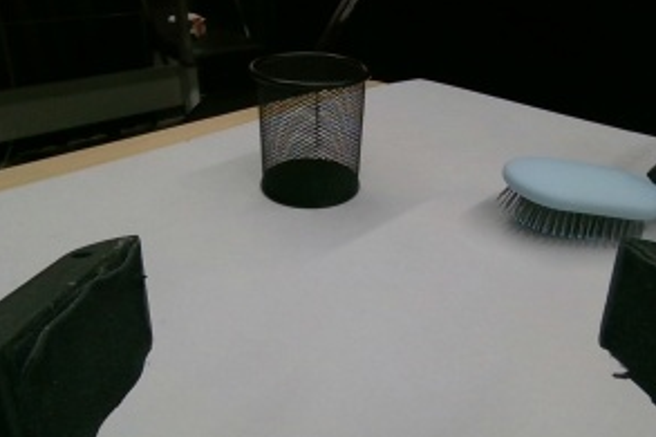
**Question:** Which direction, right or left as seen in the image, should the hairbrush be nudged to get it closer to the cup?
**Answer:** left

**Question:** Measuring each object's horizontal distance from the right edge of the image, which is closer, the hairbrush or the cup?
**Answer:** the hairbrush

